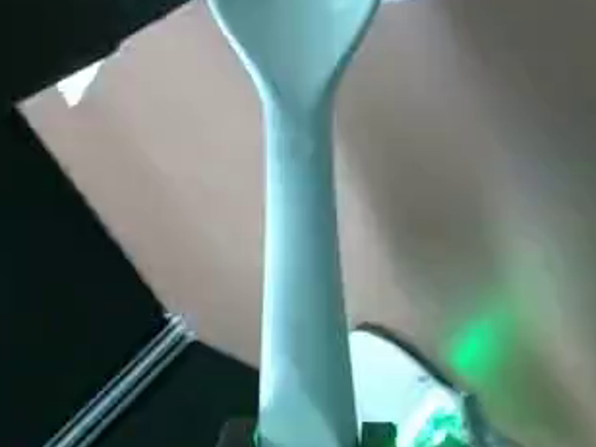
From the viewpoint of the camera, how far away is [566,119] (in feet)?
1.41

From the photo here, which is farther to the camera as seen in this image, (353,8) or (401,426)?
(401,426)

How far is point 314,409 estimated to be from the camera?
14.6cm

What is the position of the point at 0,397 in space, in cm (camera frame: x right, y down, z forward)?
(-49.7, 29.2, 130.9)

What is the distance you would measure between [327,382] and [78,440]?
50.99 inches

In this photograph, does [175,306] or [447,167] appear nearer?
[447,167]

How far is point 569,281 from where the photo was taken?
0.53m

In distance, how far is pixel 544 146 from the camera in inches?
18.07

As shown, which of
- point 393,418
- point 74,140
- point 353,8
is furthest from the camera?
point 74,140

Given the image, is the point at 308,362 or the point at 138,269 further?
the point at 138,269

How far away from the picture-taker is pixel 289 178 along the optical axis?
14.3cm

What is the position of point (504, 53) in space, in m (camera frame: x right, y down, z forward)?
(0.121, -0.100, 0.430)

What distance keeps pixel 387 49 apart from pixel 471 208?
0.455 ft

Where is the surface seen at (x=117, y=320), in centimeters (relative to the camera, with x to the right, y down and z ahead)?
(-32.3, 17.3, 138.3)

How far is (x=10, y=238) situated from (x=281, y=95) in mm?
1218

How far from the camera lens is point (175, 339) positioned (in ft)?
4.57

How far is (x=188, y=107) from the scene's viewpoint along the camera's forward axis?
30.21 inches

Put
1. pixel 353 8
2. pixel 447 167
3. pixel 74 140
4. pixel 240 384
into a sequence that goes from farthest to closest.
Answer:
1. pixel 240 384
2. pixel 74 140
3. pixel 447 167
4. pixel 353 8

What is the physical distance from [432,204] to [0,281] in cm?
91.2

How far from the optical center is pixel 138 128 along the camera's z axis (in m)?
0.90

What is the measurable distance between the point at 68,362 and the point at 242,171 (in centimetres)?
73.2

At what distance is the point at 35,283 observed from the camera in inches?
51.22

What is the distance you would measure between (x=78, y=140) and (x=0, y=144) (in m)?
0.23
